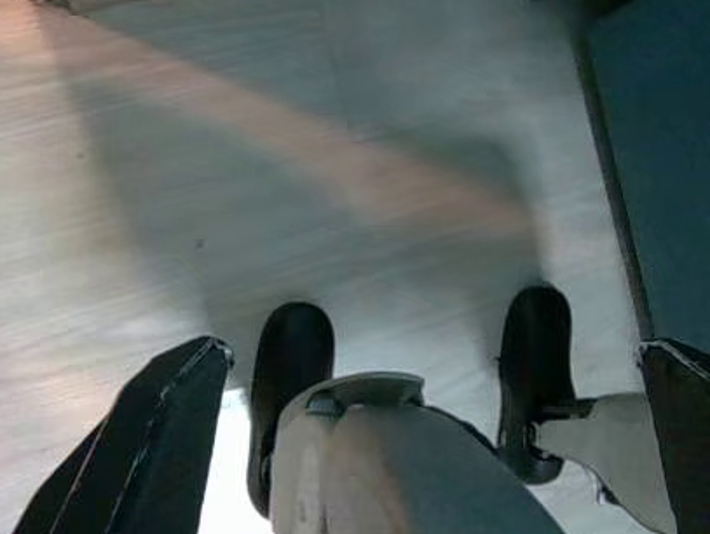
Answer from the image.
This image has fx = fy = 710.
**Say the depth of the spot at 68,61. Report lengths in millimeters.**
approx. 588mm

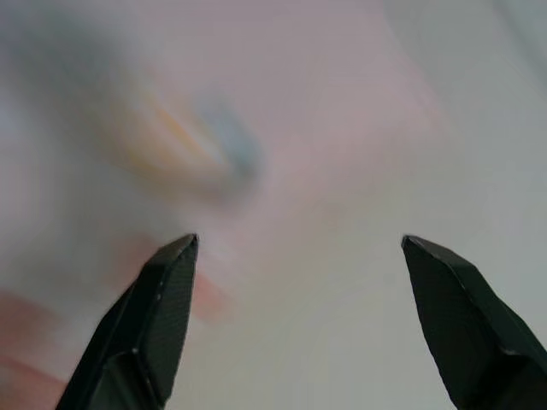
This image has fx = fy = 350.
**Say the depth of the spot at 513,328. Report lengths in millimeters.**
approx. 66mm

